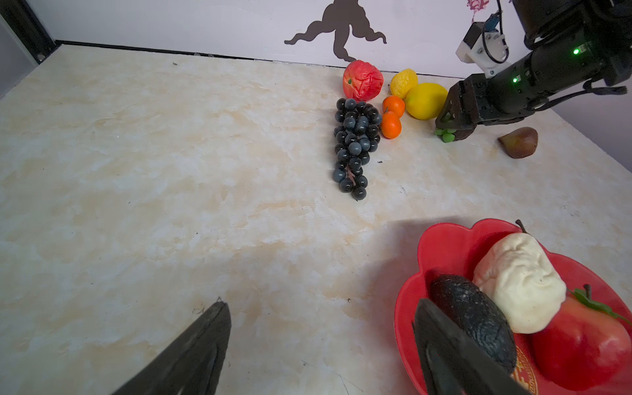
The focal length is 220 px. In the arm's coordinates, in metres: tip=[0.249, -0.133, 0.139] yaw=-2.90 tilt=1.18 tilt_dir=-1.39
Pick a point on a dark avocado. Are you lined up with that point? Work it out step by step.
Dark avocado: at (457, 297)
Going straight down, the gripper lands at: (296, 352)
Offset right in the picture ≈ 0.137 m
Offset up in the picture ≈ 0.035 m
Picture right, in the arm's axes = (cos(yaw), sin(yaw)) = (cos(-2.90), sin(-2.90)) = (-0.971, -0.239)
Picture up, in the arm's axes = (-sin(yaw), cos(yaw)) = (0.239, -0.971)
Move = offset right * picture right + offset up * picture up = 0.137 * (-0.971, -0.239) + 0.035 * (0.239, -0.971) = (-0.125, -0.067) m
Goal = tip + move = (0.249, -0.133) + (-0.125, -0.067) = (0.124, -0.200) m
Distance to move = sqrt((-0.125)^2 + (-0.067)^2) = 0.142 m
Lined up (within 0.02 m)? 0.142 >= 0.02, so no
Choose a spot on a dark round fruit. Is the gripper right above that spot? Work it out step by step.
Dark round fruit: at (345, 184)
Going straight down, the gripper lands at: (296, 352)
Offset right in the picture ≈ 0.053 m
Offset up in the picture ≈ 0.172 m
Picture right, in the arm's axes = (cos(yaw), sin(yaw)) = (cos(-2.90), sin(-2.90)) = (-0.971, -0.239)
Picture up, in the arm's axes = (-sin(yaw), cos(yaw)) = (0.239, -0.971)
Move = offset right * picture right + offset up * picture up = 0.053 * (-0.971, -0.239) + 0.172 * (0.239, -0.971) = (-0.010, -0.180) m
Goal = tip + move = (0.249, -0.133) + (-0.010, -0.180) = (0.239, -0.313) m
Distance to move = sqrt((-0.010)^2 + (-0.180)^2) = 0.180 m
Lined up (within 0.02 m)? 0.180 >= 0.02, so no
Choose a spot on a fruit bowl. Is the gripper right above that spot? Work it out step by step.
Fruit bowl: at (453, 247)
Going straight down, the gripper lands at: (296, 352)
Offset right in the picture ≈ 0.163 m
Offset up in the picture ≈ 0.088 m
Picture right, in the arm's axes = (cos(yaw), sin(yaw)) = (cos(-2.90), sin(-2.90)) = (-0.971, -0.239)
Picture up, in the arm's axes = (-sin(yaw), cos(yaw)) = (0.239, -0.971)
Move = offset right * picture right + offset up * picture up = 0.163 * (-0.971, -0.239) + 0.088 * (0.239, -0.971) = (-0.137, -0.124) m
Goal = tip + move = (0.249, -0.133) + (-0.137, -0.124) = (0.112, -0.257) m
Distance to move = sqrt((-0.137)^2 + (-0.124)^2) = 0.185 m
Lined up (within 0.02 m)? 0.185 >= 0.02, so no
